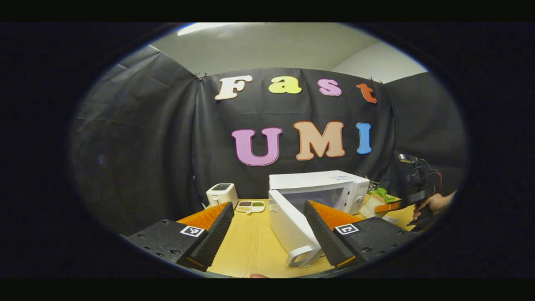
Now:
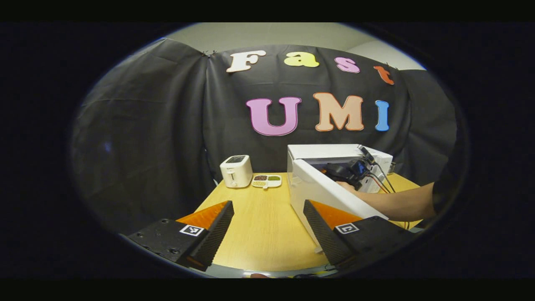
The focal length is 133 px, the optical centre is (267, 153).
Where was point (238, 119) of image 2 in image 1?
[224, 149]
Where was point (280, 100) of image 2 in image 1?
[262, 131]
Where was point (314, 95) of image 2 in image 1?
[295, 125]
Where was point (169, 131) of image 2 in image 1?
[161, 156]
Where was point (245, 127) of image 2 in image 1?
[230, 157]
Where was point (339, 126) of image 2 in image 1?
[319, 154]
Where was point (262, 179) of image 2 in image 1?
[247, 204]
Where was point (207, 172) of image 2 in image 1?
[195, 197]
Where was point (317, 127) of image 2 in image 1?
[298, 156]
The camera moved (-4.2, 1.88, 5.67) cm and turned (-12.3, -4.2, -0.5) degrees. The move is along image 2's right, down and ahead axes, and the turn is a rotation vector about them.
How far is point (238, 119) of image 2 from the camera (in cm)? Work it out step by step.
Same point in image 1: (224, 149)
Lens distortion: too large to triangulate
Depth ≈ 77.9 cm
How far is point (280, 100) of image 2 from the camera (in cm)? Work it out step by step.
Same point in image 1: (262, 131)
Lens distortion: too large to triangulate
Depth ≈ 72.1 cm
